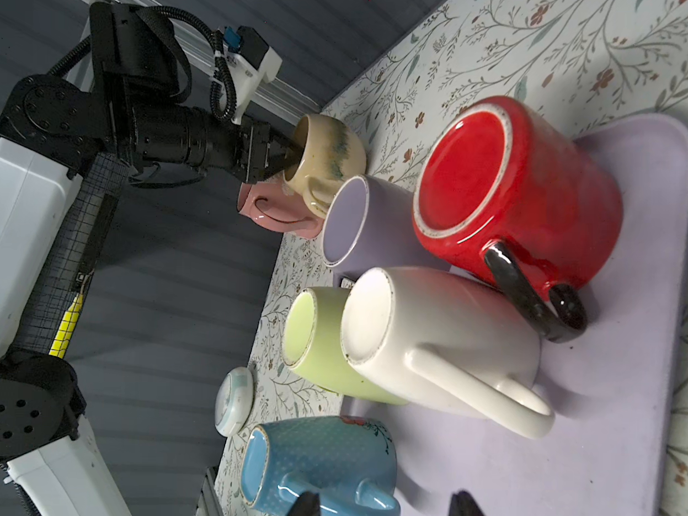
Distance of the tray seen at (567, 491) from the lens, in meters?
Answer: roughly 0.192 meters
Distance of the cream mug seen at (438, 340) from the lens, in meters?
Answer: roughly 0.186 meters
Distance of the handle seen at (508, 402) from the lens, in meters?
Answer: roughly 0.177 meters
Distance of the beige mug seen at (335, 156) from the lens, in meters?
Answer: roughly 0.450 meters
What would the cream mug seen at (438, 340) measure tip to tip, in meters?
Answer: roughly 0.118 meters
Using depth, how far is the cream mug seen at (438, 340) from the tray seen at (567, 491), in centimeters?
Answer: roughly 10.1 centimeters
